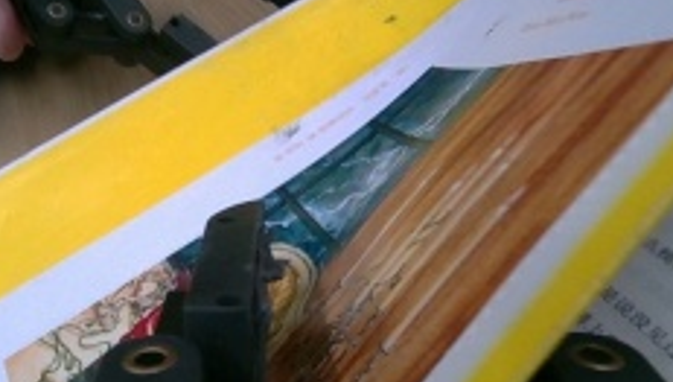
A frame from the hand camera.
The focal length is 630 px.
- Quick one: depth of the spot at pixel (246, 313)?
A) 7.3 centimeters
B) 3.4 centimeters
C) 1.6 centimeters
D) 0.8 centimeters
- A
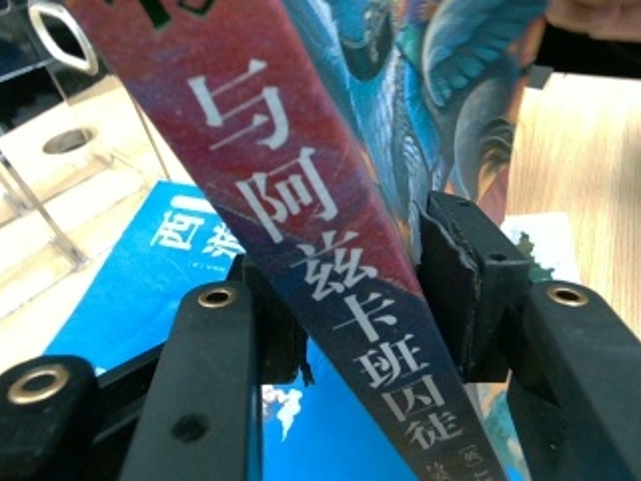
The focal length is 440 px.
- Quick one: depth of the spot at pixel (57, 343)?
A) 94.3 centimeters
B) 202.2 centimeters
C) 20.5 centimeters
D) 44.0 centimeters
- C
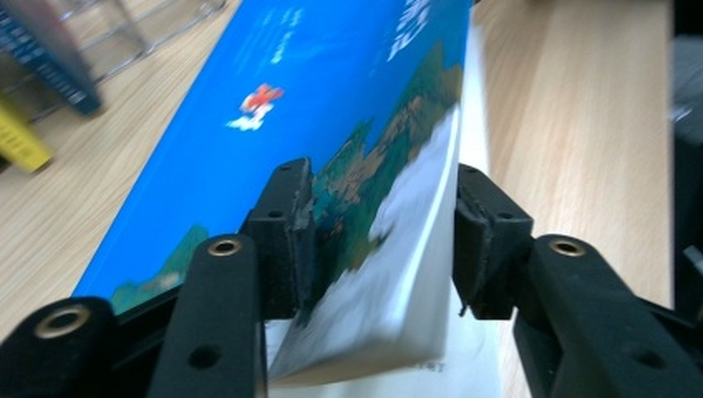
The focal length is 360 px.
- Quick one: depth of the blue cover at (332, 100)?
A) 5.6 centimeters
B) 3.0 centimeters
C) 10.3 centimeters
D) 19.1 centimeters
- D
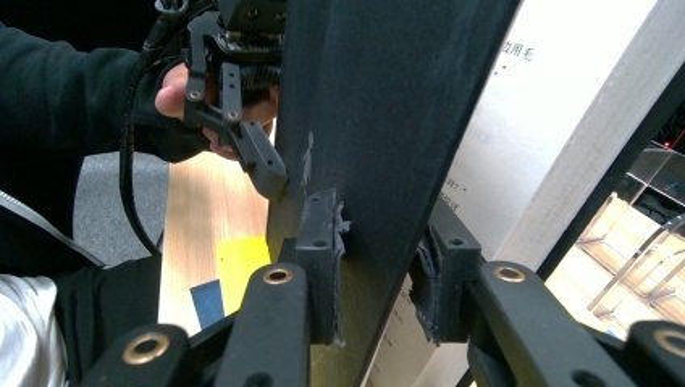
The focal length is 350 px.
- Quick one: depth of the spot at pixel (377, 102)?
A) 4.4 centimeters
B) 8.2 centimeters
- B
